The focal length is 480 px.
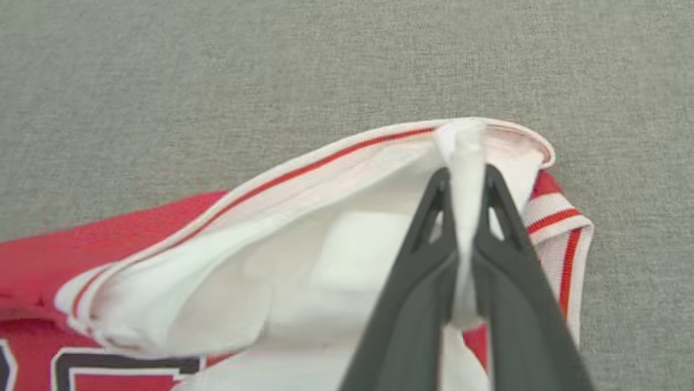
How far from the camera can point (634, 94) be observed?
0.658 ft

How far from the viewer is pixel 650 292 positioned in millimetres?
165

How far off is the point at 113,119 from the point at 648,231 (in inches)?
9.94

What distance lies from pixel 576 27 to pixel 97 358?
0.832ft

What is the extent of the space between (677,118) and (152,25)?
283 millimetres

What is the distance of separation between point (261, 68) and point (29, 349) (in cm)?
15.0

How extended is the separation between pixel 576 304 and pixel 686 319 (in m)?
0.040

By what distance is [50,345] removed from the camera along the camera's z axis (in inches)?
8.39

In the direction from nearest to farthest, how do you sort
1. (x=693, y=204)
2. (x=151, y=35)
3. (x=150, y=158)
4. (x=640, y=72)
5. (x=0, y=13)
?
(x=693, y=204) → (x=640, y=72) → (x=150, y=158) → (x=151, y=35) → (x=0, y=13)

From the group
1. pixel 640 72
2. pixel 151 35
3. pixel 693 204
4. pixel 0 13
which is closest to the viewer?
pixel 693 204

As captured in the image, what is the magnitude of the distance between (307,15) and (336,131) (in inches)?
3.32

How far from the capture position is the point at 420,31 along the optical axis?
24.4 cm

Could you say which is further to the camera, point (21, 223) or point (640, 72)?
point (21, 223)

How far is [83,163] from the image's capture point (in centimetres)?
25.0

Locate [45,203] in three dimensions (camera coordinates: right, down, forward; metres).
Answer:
(-0.133, 0.002, 0.245)

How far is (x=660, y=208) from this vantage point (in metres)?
0.176

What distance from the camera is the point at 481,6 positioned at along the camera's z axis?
245 mm

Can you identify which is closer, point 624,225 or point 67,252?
point 624,225

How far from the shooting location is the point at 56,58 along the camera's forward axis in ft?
0.963

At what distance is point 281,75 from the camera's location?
0.249 meters

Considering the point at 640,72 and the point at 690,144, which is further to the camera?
the point at 640,72

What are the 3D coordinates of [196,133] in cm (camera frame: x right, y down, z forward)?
(-7.0, -3.0, 24.3)

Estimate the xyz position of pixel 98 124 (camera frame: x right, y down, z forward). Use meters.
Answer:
(-0.120, -0.036, 0.260)
